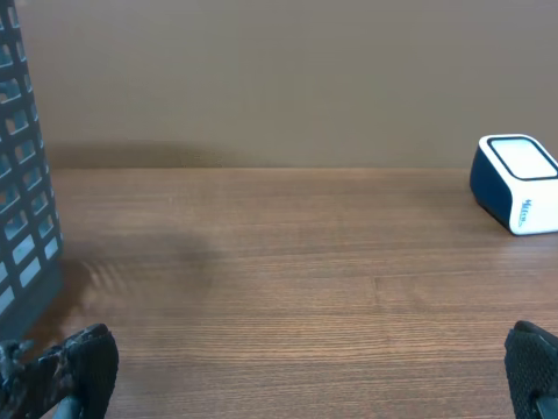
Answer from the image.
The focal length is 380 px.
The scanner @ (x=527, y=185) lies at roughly 0.412m from the camera.
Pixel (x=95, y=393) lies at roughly 0.089m from the camera.
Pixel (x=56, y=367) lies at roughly 0.077m from the camera.
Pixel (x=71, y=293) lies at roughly 0.373m from the camera.
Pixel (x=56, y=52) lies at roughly 0.569m from the camera.
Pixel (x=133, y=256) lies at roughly 0.423m from the camera.
